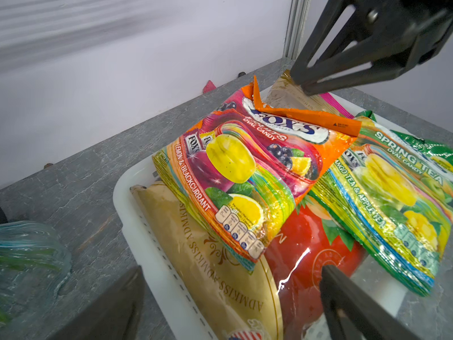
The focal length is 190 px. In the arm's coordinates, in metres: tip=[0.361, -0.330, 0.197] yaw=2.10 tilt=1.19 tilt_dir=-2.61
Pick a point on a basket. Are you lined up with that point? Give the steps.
Basket: at (119, 202)
Spot straight below the gripper: (231, 300)
Error right in the picture ≈ -0.117 m
Error up in the picture ≈ 0.085 m
Picture right, in the arm's axes = (cos(yaw), sin(yaw)) = (cos(2.10), sin(2.10)) = (-0.505, 0.863)
Picture up, in the arm's axes = (-sin(yaw), cos(yaw)) = (-0.863, -0.505)
Move = error right × picture right + error up × picture up = -0.117 × (-0.505, 0.863) + 0.085 × (-0.863, -0.505) = (-0.014, -0.144) m
Target = tip + move = (0.361, -0.330) + (-0.014, -0.144) = (0.347, -0.474) m
Distance to move = √((-0.014)² + (-0.144)²) = 0.145 m
Lined up (within 0.02 m)? 0.145 ≥ 0.02, so no
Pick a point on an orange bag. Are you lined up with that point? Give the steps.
Orange bag: at (249, 163)
Spot straight below the gripper: (231, 300)
Error right in the picture ≈ 0.017 m
Error up in the picture ≈ 0.084 m
Picture right, in the arm's axes = (cos(yaw), sin(yaw)) = (cos(2.10), sin(2.10)) = (-0.505, 0.863)
Picture up, in the arm's axes = (-sin(yaw), cos(yaw)) = (-0.863, -0.505)
Move = error right × picture right + error up × picture up = 0.017 × (-0.505, 0.863) + 0.084 × (-0.863, -0.505) = (-0.081, -0.028) m
Target = tip + move = (0.361, -0.330) + (-0.081, -0.028) = (0.280, -0.358) m
Distance to move = √((-0.081)² + (-0.028)²) = 0.086 m
Lined up (within 0.02 m)? 0.086 ≥ 0.02, so no
